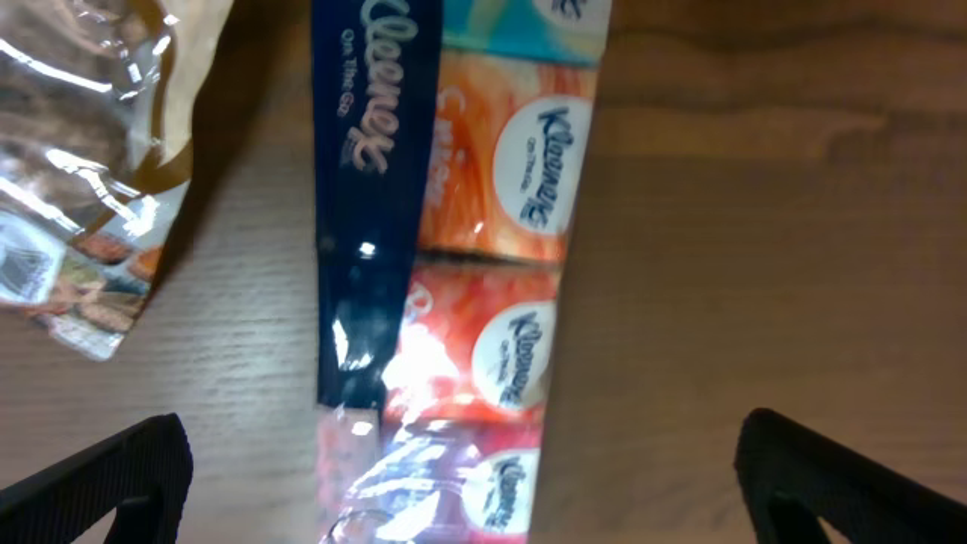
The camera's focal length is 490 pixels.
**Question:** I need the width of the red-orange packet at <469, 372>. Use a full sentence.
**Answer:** The red-orange packet at <469, 372> measures 4.3 centimeters across.

